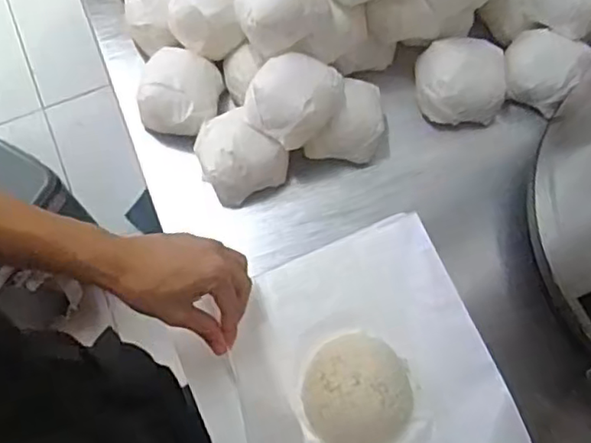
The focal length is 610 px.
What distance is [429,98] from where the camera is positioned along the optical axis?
0.614 meters

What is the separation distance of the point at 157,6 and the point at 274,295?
30.9 centimetres

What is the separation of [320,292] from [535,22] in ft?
1.148

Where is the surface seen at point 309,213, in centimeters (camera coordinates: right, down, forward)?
(1.4, -0.8, 60.3)

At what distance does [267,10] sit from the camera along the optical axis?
543mm

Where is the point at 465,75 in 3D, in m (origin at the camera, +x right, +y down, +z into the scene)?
(0.164, -0.142, 0.591)

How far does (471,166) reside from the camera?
0.616 metres

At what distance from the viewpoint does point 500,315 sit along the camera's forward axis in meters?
0.595

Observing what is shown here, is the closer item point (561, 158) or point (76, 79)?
point (561, 158)

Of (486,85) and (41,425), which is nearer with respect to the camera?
(41,425)

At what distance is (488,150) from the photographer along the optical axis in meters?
0.620

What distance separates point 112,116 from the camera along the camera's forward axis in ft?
5.404

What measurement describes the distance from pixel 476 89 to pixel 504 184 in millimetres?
97

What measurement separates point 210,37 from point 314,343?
0.312 m

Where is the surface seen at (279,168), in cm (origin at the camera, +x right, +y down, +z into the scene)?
(-1.5, -5.1, 58.9)

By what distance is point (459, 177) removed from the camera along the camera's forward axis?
2.011 feet

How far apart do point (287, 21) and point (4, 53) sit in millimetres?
1392

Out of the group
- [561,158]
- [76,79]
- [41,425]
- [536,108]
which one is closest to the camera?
[41,425]

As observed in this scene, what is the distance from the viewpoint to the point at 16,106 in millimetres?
1602

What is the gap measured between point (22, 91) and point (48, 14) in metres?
0.252

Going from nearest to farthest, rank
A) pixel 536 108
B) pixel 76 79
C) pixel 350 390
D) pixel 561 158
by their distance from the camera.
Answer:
pixel 350 390, pixel 561 158, pixel 536 108, pixel 76 79

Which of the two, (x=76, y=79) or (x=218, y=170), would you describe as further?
(x=76, y=79)

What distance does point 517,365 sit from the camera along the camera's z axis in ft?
1.883
